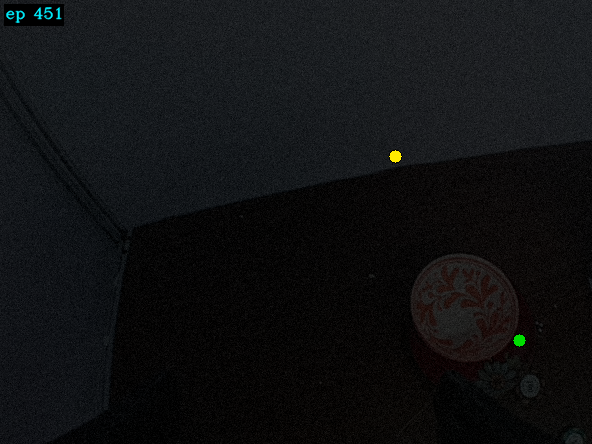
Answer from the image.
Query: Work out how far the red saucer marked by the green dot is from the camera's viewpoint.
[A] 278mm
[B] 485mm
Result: A
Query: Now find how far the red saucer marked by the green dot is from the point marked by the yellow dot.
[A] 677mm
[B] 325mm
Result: B
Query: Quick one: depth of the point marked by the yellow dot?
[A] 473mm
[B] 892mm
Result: A
